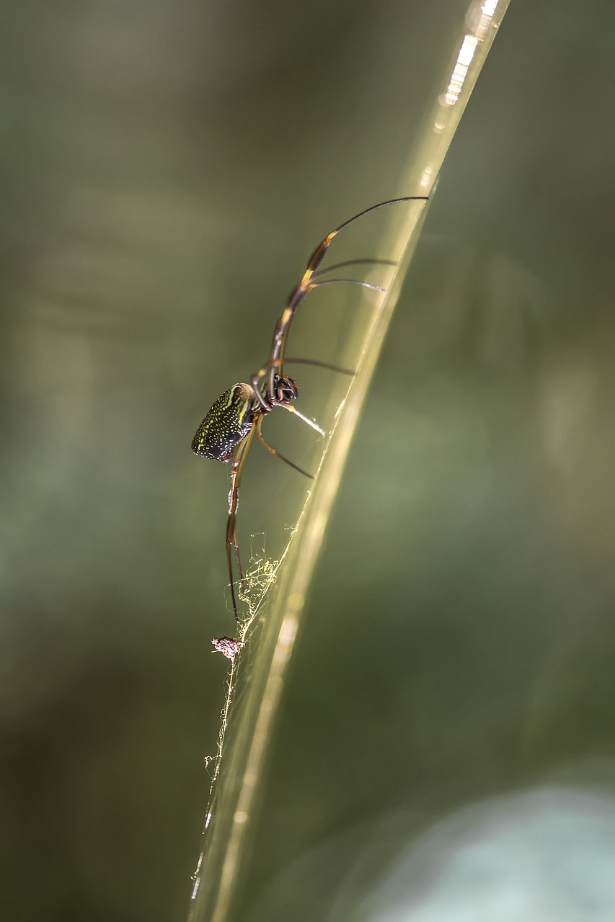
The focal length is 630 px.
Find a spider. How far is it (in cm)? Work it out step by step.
Location: (270, 391)
Edge pixels: (236, 619), (381, 203)
Span in the image = sqrt((381 - 236)**2 + (619 - 203)**2) = 441 px
True span ~ 8.5 cm
Depth = focal length * true span / span in the image = 630 * 8.5 / 441 = 12.1 cm
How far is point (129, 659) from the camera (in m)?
0.13
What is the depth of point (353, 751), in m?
0.10
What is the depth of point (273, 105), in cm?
10.5
